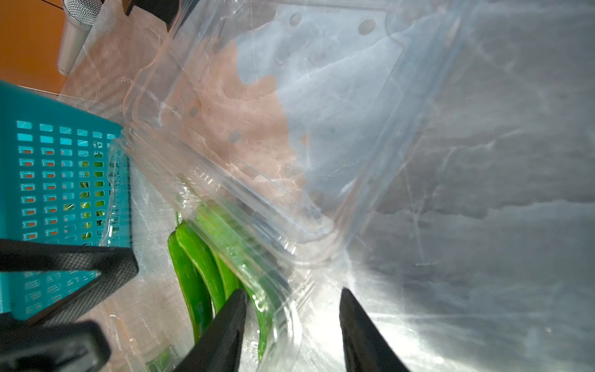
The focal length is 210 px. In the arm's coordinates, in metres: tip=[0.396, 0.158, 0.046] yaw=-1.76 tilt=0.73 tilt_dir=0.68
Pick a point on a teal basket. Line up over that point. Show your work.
Teal basket: at (56, 168)
Going straight down, the gripper lands at: (325, 272)
Gap right in the image ~ -0.267 m
Gap up in the image ~ 0.060 m
Image right, in the arm's axes = (cos(yaw), sin(yaw)) = (cos(-1.76), sin(-1.76)) = (-0.188, -0.982)
Image up, in the arm's axes = (-sin(yaw), cos(yaw)) = (0.982, -0.188)
Move = gap right * image right + gap up * image up = -0.267 * (-0.188, -0.982) + 0.060 * (0.982, -0.188) = (0.109, 0.251) m
New position = tip + move = (0.396, 0.158) + (0.109, 0.251) = (0.505, 0.409) m
Distance to move = sqrt(0.109**2 + 0.251**2) = 0.274 m
Lined up already (within 0.02 m)? 0.274 >= 0.02, so no
